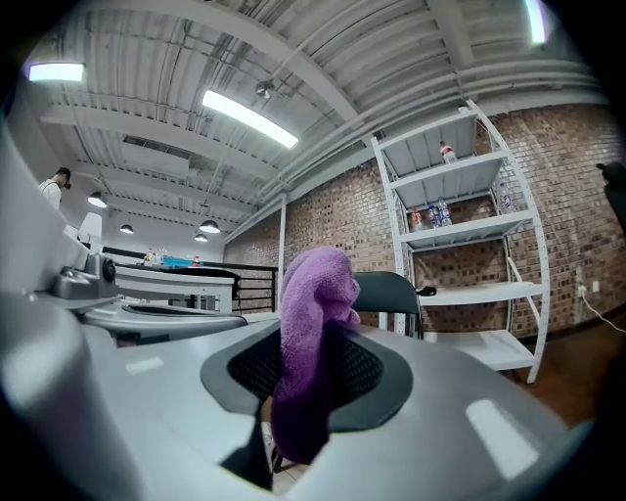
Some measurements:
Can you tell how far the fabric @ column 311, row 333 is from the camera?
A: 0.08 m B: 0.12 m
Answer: A: 0.08 m
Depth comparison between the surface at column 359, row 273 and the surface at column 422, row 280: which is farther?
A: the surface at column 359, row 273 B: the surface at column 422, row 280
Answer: B: the surface at column 422, row 280
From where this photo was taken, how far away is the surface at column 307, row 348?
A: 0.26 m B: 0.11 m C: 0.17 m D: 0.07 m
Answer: D: 0.07 m
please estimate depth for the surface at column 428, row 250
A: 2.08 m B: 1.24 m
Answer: B: 1.24 m
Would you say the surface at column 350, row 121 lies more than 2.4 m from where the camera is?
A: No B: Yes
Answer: A: No
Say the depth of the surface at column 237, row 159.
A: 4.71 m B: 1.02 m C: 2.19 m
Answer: C: 2.19 m
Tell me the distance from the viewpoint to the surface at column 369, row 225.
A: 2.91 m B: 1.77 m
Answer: B: 1.77 m
